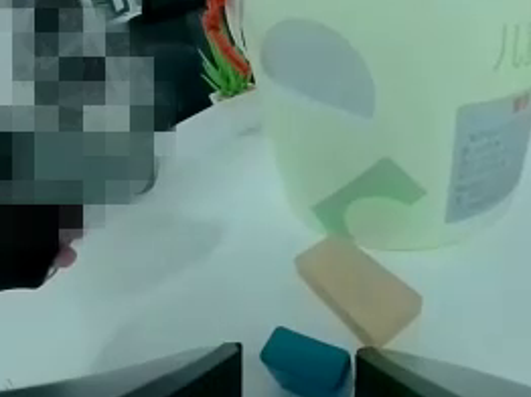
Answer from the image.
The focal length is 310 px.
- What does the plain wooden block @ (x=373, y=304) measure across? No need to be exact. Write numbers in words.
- thirty-one millimetres
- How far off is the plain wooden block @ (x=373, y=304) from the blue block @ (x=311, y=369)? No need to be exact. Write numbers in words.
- forty-four millimetres
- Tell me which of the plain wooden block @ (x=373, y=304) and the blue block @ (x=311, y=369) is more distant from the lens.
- the plain wooden block
